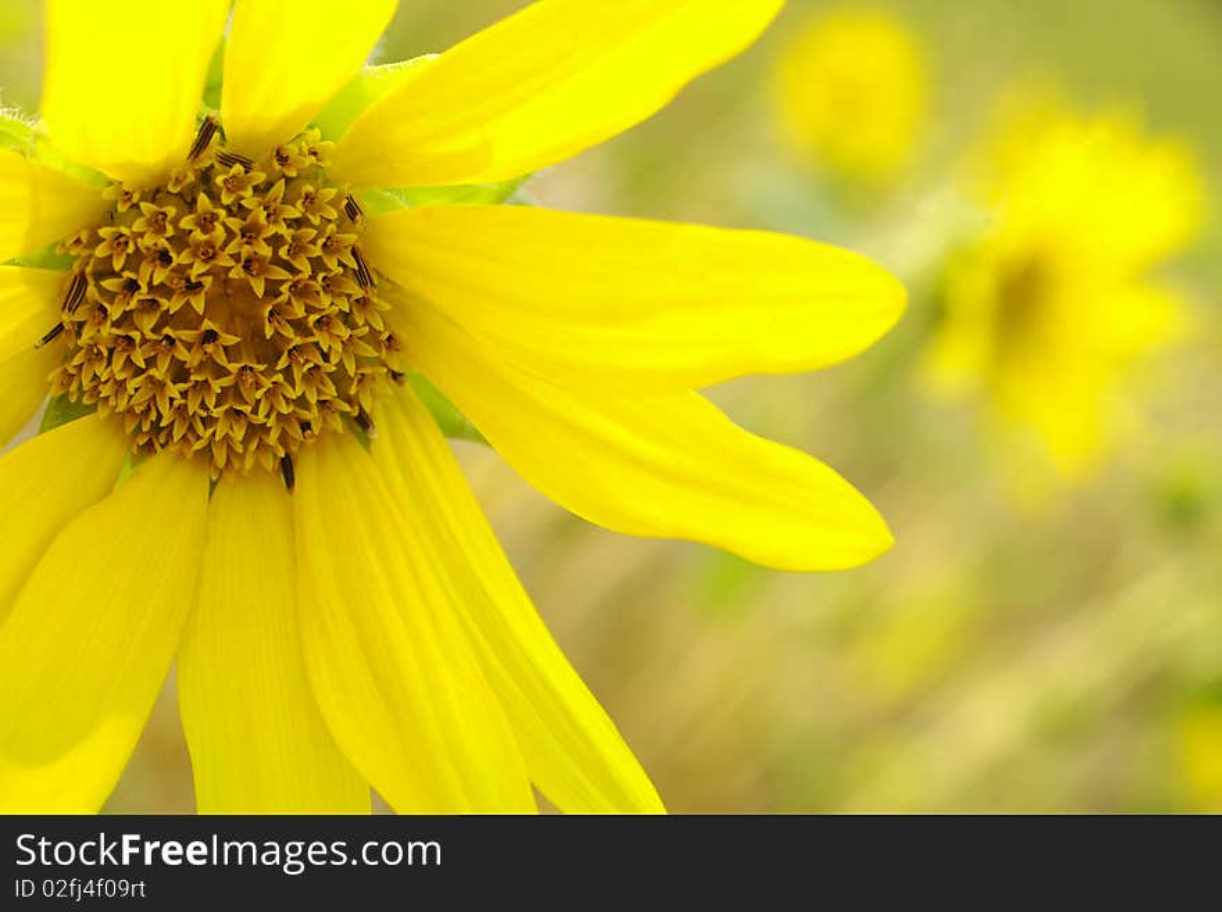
| viewer distance to the elongated yellow petal near (635, 293) | 11cm |
| the surface at (485, 779) camera range | 11cm |
| estimated depth of the green sepal near (442, 196) | 12cm |
| estimated 3D distance, the surface at (485, 779) to the elongated yellow petal near (635, 293) | 3cm |
